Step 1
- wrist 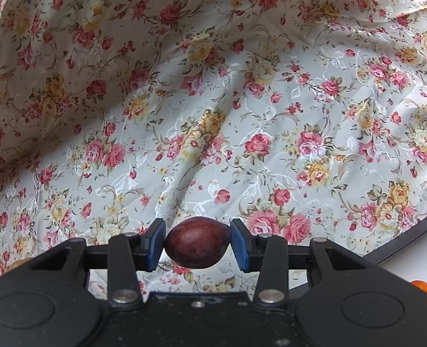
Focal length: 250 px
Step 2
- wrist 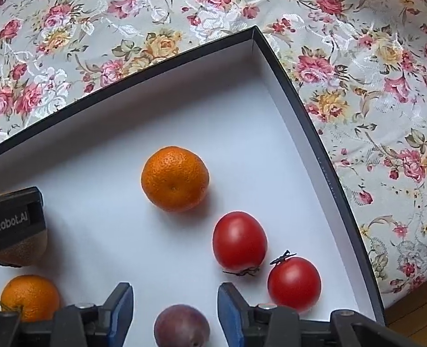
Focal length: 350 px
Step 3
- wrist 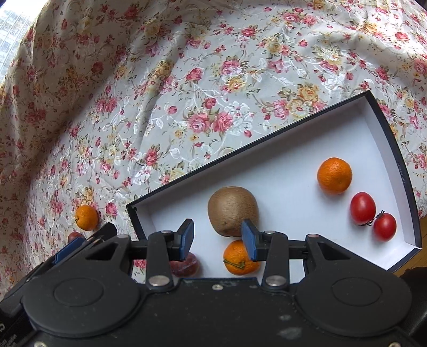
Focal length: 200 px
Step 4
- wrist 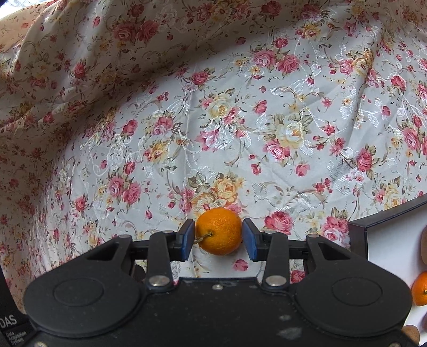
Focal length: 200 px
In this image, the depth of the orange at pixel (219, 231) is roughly 0.15 m.
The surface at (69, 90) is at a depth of 0.20 m.
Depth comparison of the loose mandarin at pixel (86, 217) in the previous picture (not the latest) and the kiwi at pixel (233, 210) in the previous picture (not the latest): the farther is the loose mandarin.
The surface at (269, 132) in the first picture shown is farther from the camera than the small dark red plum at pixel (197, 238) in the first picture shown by 0.12 m.
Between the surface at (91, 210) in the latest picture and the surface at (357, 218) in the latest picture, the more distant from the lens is the surface at (91, 210) in the latest picture.
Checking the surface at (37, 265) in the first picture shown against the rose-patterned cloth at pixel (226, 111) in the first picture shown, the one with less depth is the surface at (37, 265) in the first picture shown.
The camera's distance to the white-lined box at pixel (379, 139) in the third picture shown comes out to 0.19 m.
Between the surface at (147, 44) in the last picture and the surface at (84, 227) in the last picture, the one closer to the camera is the surface at (147, 44) in the last picture.
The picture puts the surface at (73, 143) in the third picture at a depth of 0.31 m.
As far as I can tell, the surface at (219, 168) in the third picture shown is 0.24 m from the camera.
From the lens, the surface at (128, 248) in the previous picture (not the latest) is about 0.08 m away.
